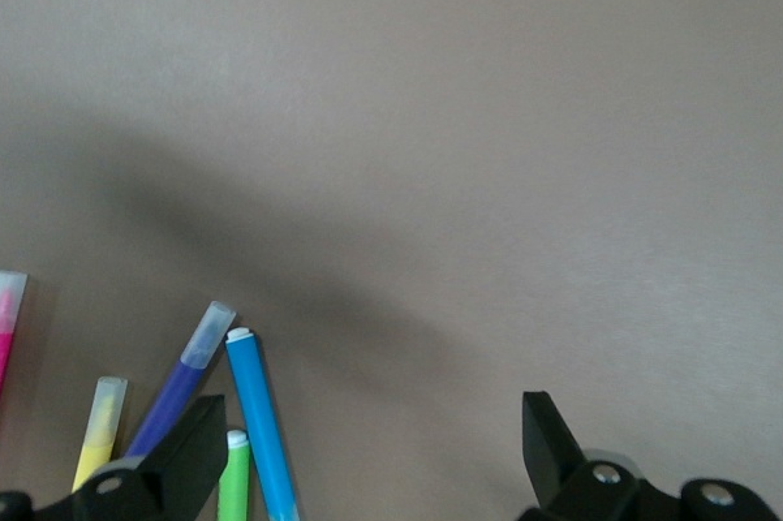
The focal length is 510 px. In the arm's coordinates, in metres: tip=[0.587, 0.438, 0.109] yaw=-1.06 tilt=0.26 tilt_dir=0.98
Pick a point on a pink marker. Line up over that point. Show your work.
Pink marker: at (9, 283)
Going straight down, the gripper lands at: (410, 353)
Gap right in the picture ≈ -0.237 m
Gap up in the picture ≈ 0.041 m
Picture right, in the arm's axes = (cos(yaw), sin(yaw)) = (cos(-1.06), sin(-1.06)) = (0.489, -0.872)
Picture up, in the arm's axes = (-sin(yaw), cos(yaw)) = (0.872, 0.489)
Move = gap right · picture right + gap up · picture up = -0.237 · (0.489, -0.872) + 0.041 · (0.872, 0.489) = (-0.080, 0.227) m
Target = tip + move = (0.587, 0.438) + (-0.080, 0.227) = (0.507, 0.665) m
Length of the move = √((-0.080)² + 0.227²) = 0.241 m
Lined up already (within 0.02 m)? 0.241 ≥ 0.02, so no
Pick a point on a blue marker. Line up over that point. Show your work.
Blue marker: at (246, 367)
Going straight down, the gripper lands at: (410, 353)
Gap right in the picture ≈ -0.086 m
Gap up in the picture ≈ -0.006 m
Picture right, in the arm's axes = (cos(yaw), sin(yaw)) = (cos(-1.06), sin(-1.06)) = (0.489, -0.872)
Picture up, in the arm's axes = (-sin(yaw), cos(yaw)) = (0.872, 0.489)
Move = gap right · picture right + gap up · picture up = -0.086 · (0.489, -0.872) + (-0.006) · (0.872, 0.489) = (-0.047, 0.072) m
Target = tip + move = (0.587, 0.438) + (-0.047, 0.072) = (0.540, 0.510) m
Length of the move = √((-0.047)² + 0.072²) = 0.086 m
Lined up already (within 0.02 m)? 0.086 ≥ 0.02, so no
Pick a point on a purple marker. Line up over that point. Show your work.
Purple marker: at (168, 405)
Going straight down, the gripper lands at: (410, 353)
Gap right in the picture ≈ -0.131 m
Gap up in the picture ≈ -0.027 m
Picture right, in the arm's axes = (cos(yaw), sin(yaw)) = (cos(-1.06), sin(-1.06)) = (0.489, -0.872)
Picture up, in the arm's axes = (-sin(yaw), cos(yaw)) = (0.872, 0.489)
Move = gap right · picture right + gap up · picture up = -0.131 · (0.489, -0.872) + (-0.027) · (0.872, 0.489) = (-0.088, 0.101) m
Target = tip + move = (0.587, 0.438) + (-0.088, 0.101) = (0.499, 0.539) m
Length of the move = √((-0.088)² + 0.101²) = 0.134 m
Lined up already (within 0.02 m)? 0.134 ≥ 0.02, so no
